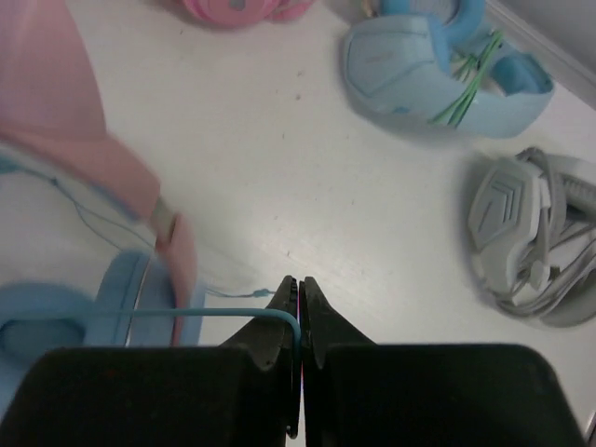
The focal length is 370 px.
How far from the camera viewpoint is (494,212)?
14.94 inches

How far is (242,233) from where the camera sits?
393 mm

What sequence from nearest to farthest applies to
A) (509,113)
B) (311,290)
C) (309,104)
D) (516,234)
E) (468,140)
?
(311,290) → (509,113) → (516,234) → (309,104) → (468,140)

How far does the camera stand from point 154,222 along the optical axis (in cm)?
15.6

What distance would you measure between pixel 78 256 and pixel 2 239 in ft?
0.23

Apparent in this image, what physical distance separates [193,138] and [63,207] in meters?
0.14

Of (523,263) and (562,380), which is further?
(562,380)

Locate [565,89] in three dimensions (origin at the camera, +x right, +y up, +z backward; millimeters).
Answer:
(343, 178, -472)

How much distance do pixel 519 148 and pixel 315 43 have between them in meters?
0.28

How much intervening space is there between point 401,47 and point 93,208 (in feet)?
1.09

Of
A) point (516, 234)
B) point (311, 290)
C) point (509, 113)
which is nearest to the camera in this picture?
point (311, 290)

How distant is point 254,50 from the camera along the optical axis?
0.40 meters

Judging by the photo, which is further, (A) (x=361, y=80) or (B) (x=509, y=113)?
(A) (x=361, y=80)

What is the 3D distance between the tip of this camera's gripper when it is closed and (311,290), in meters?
0.03

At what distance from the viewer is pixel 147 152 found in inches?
14.81

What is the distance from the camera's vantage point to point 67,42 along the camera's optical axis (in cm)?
12.4

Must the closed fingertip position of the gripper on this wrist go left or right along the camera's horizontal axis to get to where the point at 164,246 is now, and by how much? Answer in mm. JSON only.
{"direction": "left", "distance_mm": 61}

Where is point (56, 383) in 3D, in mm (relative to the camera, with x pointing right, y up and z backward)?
(-22, -14, -32)

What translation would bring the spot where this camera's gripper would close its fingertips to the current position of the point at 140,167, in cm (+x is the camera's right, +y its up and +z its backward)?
(-6.8, 4.9, -0.9)

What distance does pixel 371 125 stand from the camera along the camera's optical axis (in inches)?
16.53

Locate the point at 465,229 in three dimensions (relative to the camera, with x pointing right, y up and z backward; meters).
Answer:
(0.196, -0.004, -0.440)

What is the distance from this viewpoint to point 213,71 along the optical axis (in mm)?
389

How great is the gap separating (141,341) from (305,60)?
34.1cm

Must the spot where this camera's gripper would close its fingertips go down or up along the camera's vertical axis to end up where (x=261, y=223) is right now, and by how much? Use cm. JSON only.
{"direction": "up", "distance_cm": 2.6}

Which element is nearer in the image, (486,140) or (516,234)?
(516,234)

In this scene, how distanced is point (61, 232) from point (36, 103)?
0.29m

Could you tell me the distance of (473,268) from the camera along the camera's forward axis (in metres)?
0.44
